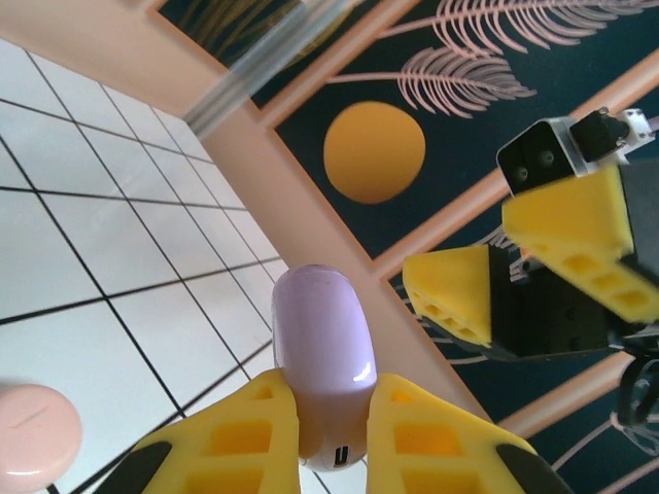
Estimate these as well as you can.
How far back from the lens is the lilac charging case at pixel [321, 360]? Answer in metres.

0.080 metres

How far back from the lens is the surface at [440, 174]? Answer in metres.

0.696 metres

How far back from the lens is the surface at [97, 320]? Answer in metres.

0.280 metres

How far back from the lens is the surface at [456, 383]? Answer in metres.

0.705 metres

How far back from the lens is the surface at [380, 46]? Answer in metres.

0.706 metres

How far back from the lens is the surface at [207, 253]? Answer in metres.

0.477 metres

